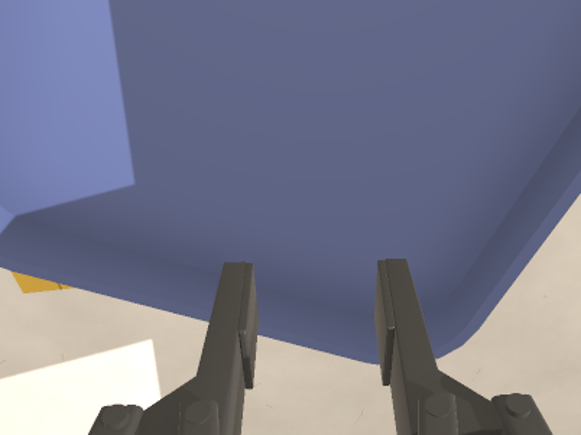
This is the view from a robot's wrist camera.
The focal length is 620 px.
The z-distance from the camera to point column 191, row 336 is 38.1 cm.
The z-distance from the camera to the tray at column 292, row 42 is 26.4 cm.
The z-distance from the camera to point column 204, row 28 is 26.2 cm.
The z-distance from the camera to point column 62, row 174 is 31.0 cm.
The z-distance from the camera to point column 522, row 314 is 35.9 cm.
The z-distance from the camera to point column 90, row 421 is 43.4 cm.
